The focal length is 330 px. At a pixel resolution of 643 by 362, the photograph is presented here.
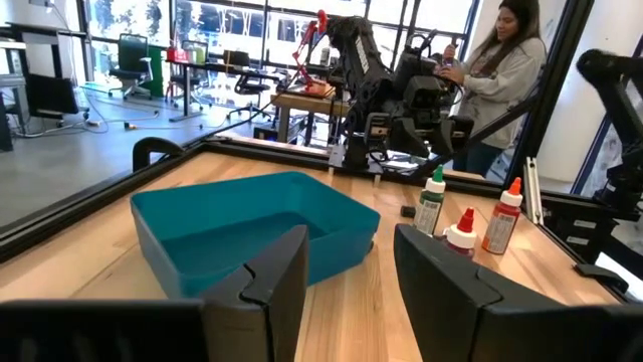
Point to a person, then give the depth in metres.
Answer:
(502, 70), 1.579 metres

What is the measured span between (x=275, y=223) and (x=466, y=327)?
441 mm

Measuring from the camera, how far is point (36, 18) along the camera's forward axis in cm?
333.1

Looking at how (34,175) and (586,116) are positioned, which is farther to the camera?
(586,116)

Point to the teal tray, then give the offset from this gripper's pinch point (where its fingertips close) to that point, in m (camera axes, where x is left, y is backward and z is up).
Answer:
[252, 226], offset (0.113, -0.363, -0.043)

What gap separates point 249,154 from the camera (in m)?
0.766

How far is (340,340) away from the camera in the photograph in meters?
0.302

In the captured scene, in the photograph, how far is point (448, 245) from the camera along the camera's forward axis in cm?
34.1

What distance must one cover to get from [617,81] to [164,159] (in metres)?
0.962

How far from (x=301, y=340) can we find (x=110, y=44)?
5141mm

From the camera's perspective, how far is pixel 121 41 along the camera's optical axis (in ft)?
13.694

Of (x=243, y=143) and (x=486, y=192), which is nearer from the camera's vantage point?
(x=486, y=192)

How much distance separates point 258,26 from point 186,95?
138.1 cm

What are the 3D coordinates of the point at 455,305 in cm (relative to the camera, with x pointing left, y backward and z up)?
(-2.7, -6.6, -2.5)

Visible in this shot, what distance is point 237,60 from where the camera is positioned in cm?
407.9

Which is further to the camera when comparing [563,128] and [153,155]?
[563,128]

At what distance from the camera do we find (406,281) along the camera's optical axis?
93mm

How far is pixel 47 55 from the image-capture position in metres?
3.340

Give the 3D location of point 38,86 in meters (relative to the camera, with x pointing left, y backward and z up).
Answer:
(2.819, -3.186, 0.961)
